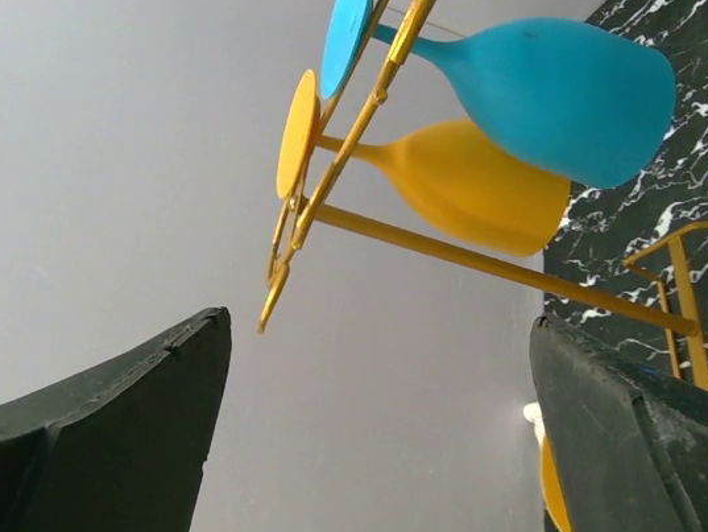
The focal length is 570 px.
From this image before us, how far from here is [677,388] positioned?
0.090 m

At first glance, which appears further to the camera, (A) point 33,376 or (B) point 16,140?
(B) point 16,140

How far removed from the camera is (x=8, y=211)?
499 mm

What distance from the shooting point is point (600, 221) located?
0.569m

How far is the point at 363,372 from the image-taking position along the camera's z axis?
1.802ft

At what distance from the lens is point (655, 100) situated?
27.1 centimetres

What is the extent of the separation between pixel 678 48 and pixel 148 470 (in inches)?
23.30

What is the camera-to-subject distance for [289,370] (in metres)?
0.528

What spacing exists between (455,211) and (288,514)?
1.001ft

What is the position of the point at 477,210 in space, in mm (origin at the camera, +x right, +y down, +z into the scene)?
(75, -33, 337)

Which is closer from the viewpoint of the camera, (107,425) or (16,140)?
(107,425)

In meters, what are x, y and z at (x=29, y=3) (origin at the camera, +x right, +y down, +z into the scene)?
(-0.310, -0.252, 0.555)

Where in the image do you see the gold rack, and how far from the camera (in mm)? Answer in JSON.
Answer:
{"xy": [472, 259], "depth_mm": 334}

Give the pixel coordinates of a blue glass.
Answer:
(558, 77)

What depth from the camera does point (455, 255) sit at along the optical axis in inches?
13.04

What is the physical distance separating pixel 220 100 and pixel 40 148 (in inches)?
6.82

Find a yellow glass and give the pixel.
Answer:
(459, 189)

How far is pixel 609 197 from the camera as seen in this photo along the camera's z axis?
22.14 inches

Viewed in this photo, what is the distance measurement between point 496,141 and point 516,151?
0.012m
